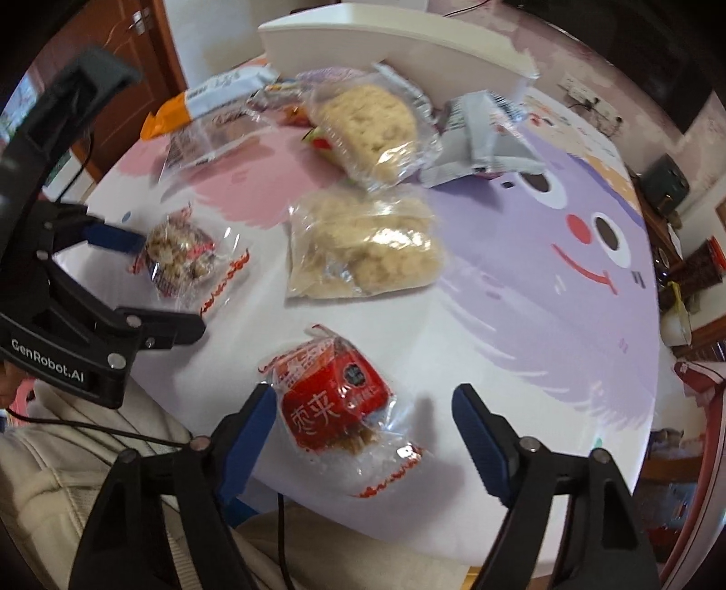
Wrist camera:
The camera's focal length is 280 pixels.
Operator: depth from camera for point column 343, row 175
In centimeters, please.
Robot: 18.9 centimeters.
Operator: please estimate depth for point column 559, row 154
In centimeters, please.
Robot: About 23.0 centimeters from the camera.
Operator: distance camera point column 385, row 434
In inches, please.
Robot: About 4.3 inches from the camera.
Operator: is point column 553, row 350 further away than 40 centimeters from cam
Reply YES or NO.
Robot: NO
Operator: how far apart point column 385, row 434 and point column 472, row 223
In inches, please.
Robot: ~5.9 inches
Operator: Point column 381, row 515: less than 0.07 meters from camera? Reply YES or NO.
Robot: NO
